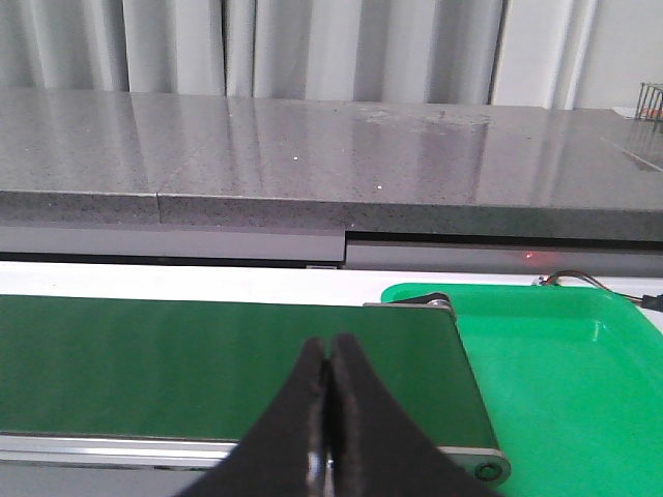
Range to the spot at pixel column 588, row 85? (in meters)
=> About 1.142 m.
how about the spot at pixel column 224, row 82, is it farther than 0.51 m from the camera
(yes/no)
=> Yes.
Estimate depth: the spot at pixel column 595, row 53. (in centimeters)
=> About 111.2 cm.
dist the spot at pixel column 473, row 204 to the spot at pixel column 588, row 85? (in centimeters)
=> About 74.1 cm.
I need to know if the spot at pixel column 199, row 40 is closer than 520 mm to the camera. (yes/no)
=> No.
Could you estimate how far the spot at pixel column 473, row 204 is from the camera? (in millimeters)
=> About 599 mm.
